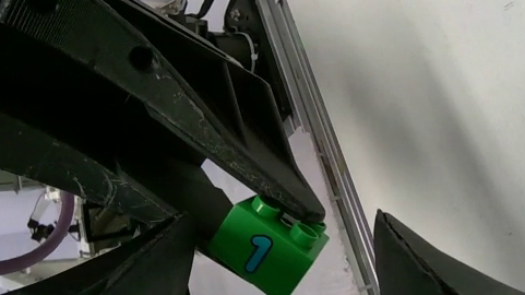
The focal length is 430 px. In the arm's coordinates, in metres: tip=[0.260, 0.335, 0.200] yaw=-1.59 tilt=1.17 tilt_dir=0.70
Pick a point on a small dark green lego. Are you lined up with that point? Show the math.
Small dark green lego: pixel (270, 252)
Where the gripper would land if it went straight down: (284, 220)
Gap right in the picture ≈ 0.008 m (measured parallel to the ground, though from here the point appears left of the landing spot)
Gap up in the picture ≈ -0.008 m
Picture right, in the arm's axes = (cos(yaw), sin(yaw)) = (cos(-1.59), sin(-1.59)) = (-0.019, -1.000)
Picture up, in the arm's axes = (-sin(yaw), cos(yaw)) = (1.000, -0.019)
Move = gap right · picture right + gap up · picture up = 0.008 · (-0.019, -1.000) + (-0.008) · (1.000, -0.019) = (-0.008, -0.008) m
New position = tip + move = (0.260, 0.335) + (-0.008, -0.008) = (0.252, 0.327) m
Length of the move = √((-0.008)² + (-0.008)²) = 0.011 m
Lined up (within 0.02 m)? 0.011 < 0.02, so yes
